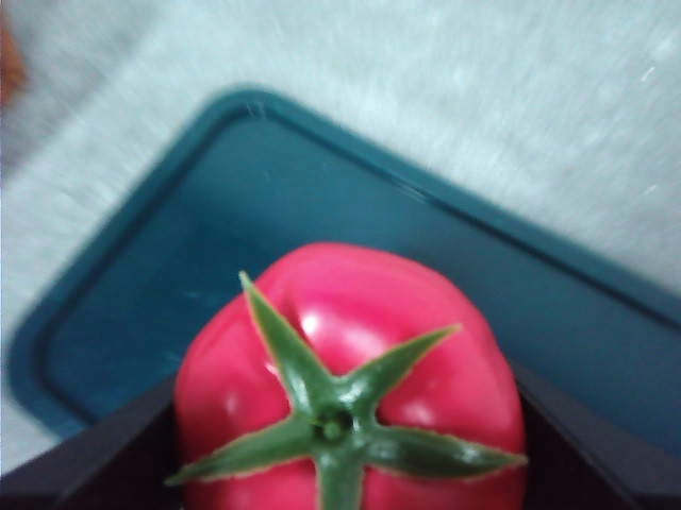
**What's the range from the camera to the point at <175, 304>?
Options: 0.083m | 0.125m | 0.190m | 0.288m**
0.190m

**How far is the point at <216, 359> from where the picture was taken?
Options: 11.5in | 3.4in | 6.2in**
3.4in

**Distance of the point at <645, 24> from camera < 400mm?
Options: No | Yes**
Yes

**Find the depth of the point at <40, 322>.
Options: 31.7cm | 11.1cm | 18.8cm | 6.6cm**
18.8cm

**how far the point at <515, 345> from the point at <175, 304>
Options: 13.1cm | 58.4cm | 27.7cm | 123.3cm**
13.1cm

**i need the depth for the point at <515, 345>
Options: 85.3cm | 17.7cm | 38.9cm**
17.7cm

